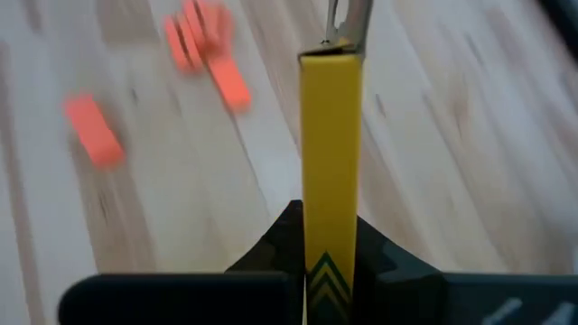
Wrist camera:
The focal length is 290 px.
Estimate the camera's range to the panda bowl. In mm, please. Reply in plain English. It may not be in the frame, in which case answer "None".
None

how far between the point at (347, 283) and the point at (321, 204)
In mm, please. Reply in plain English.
Somewhere around 20 mm.

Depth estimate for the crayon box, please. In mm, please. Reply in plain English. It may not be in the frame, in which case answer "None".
59 mm.

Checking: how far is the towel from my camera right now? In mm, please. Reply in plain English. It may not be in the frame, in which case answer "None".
None

